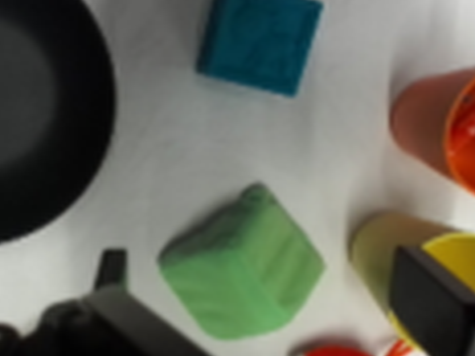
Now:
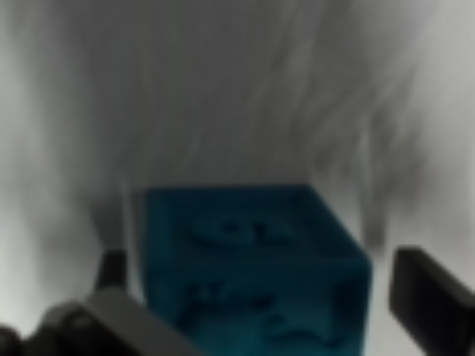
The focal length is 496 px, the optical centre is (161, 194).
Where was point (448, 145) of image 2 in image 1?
[357, 11]
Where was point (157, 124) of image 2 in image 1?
out of view
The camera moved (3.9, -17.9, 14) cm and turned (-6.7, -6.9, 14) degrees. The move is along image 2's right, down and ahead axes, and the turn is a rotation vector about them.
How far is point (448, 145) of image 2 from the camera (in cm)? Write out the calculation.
Match in image 1: (357, 11)
Lens distortion: small
With the camera's turn undone = (357, 11) rotated by (6.7, 6.9, -14) degrees = (379, -126)
Disparity in y = -126 - 145 = -271 px
Pixels from centre = -126 - 194 = -320 px
Depth = (focal length × move down - pixels from centre × move ahead) / disparity = (496 × (-17.9) - (-320) × 14) / (-271) = (-8878.4 - (-4480)) / (-271) = -4398.4 / (-271) = 16.2 cm
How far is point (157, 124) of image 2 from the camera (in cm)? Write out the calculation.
Match in image 1: out of view, so can't triangulate
Depth by eye ≈ 15.8 cm
